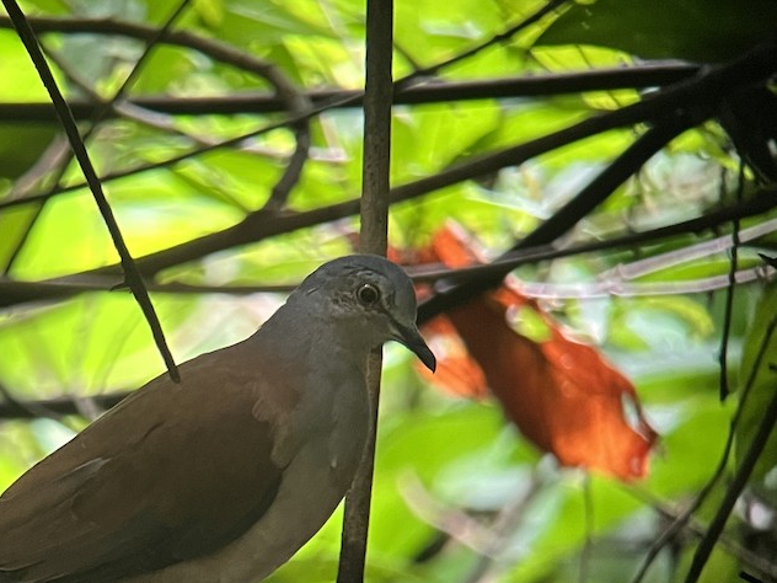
Is the separation between the point at (202, 565) and the camera under 20 inches? Reply YES or NO.

NO

I'm trying to tell which is farther from the camera, the slender vertical stem near (376, 167) or the red-orange leaf near (539, 373).

the red-orange leaf

Checking: how far is the point at (67, 536) from my camera right now in inches? Roughly is fine.

~28 inches

I want to know how far the bird is from the camera. Answer in inches. Roughly is fine.

~29 inches

Is the point at (342, 134) less than 69 inches out from the lens? Reply YES or NO.

YES

